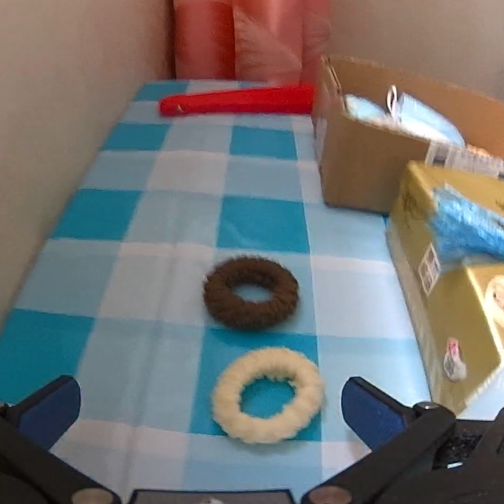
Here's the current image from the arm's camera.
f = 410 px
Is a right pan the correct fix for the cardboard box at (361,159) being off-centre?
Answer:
yes
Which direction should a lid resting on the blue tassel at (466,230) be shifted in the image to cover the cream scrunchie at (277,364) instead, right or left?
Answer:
left
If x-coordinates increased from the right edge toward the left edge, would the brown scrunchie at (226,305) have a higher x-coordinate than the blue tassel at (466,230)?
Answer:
yes
